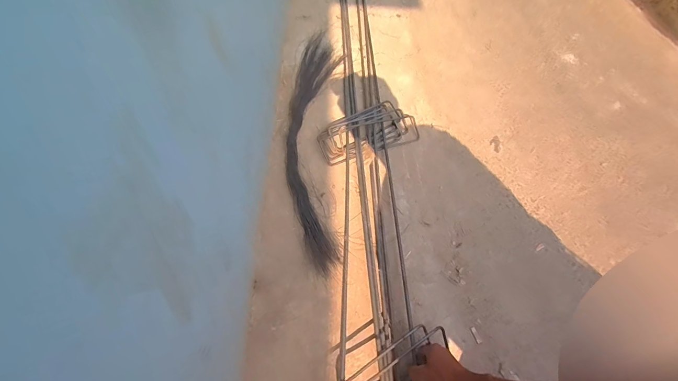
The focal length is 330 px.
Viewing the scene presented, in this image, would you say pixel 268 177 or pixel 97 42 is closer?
pixel 97 42

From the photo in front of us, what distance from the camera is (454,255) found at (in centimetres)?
77.8

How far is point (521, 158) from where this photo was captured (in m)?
0.955

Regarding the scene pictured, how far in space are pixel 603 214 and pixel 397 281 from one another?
1.983 ft

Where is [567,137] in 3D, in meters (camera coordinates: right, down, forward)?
(0.709, -0.164, 1.020)

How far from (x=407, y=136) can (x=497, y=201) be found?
12.30 inches

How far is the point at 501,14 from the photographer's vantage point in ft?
4.766

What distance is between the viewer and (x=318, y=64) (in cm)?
114.8

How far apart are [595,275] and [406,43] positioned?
0.976m

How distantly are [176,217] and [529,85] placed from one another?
3.856 feet

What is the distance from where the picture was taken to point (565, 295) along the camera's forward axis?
72.1cm

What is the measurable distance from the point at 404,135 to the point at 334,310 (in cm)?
56.0

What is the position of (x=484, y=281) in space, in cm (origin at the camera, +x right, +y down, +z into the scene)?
(32.9, 20.6, 74.7)

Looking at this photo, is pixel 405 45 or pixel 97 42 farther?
pixel 405 45

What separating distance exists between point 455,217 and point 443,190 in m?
0.089

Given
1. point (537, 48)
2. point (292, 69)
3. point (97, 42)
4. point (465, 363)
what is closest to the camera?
point (97, 42)

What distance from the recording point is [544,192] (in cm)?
88.3

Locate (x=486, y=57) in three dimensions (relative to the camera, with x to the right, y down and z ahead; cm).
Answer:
(55.4, -50.0, 123.5)

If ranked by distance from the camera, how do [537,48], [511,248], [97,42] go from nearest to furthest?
[97,42] < [511,248] < [537,48]

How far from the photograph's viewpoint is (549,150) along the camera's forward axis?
97.4cm

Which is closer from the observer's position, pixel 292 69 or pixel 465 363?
pixel 465 363

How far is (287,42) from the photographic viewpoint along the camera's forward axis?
1.183 metres

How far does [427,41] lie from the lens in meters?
1.290
